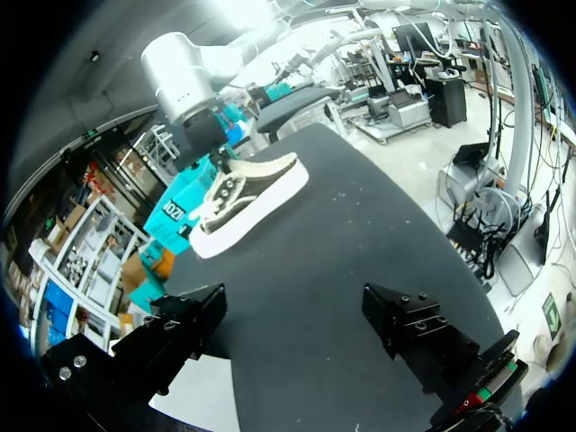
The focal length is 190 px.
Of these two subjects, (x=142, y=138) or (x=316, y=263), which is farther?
(x=142, y=138)

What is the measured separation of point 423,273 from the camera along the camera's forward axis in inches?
7.98

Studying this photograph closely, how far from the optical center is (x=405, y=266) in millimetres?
223

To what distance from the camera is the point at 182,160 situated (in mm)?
277

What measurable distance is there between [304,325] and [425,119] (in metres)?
2.260

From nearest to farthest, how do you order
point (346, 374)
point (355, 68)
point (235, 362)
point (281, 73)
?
point (346, 374), point (235, 362), point (281, 73), point (355, 68)

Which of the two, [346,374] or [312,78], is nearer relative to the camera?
[346,374]

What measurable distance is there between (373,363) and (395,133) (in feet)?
6.585

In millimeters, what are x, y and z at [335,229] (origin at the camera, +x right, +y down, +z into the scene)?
(73, 13, 327)

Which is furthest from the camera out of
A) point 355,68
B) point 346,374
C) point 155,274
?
point 355,68

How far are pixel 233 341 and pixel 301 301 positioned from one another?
5.61 inches

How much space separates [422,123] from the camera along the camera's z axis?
150.4 cm

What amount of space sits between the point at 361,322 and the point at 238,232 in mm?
228

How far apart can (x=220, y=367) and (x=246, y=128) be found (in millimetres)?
1821

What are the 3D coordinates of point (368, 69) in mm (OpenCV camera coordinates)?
(1593, -3229, 2850)

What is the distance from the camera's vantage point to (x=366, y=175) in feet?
1.242

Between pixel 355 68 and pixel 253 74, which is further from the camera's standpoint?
pixel 253 74

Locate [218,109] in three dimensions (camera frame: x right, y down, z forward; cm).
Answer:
(-79.0, -117.6, 163.3)

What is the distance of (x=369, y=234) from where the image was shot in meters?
0.286

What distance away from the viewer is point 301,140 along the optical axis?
2.231 feet

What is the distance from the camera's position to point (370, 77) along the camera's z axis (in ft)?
9.676

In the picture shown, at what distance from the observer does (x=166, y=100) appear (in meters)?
0.215

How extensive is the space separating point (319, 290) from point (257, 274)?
0.429ft
